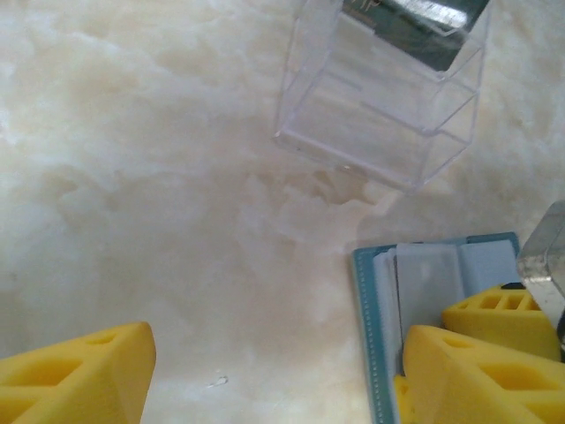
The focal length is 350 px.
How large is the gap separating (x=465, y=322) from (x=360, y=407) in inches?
2.87

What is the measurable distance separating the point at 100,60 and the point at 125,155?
49mm

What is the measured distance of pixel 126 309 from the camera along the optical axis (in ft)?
0.477

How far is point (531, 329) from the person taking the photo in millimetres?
151

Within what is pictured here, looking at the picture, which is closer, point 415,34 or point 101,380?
point 101,380

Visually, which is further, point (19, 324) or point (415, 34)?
point (415, 34)

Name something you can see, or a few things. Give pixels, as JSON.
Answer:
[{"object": "clear stand", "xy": [380, 115]}]

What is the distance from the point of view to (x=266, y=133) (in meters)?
0.196

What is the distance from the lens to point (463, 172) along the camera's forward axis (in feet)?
0.868

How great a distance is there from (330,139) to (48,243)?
0.158 meters

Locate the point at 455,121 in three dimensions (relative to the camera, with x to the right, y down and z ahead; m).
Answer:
(0.144, -0.075, 0.277)

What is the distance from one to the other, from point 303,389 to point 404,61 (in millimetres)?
241

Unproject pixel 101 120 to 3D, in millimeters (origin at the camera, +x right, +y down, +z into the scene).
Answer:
(-81, -44, 160)

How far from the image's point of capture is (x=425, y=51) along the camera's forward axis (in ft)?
0.710

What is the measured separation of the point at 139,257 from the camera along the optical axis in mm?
153

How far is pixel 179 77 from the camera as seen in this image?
182 millimetres

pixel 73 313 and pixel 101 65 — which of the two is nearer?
pixel 73 313

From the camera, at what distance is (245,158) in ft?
0.615
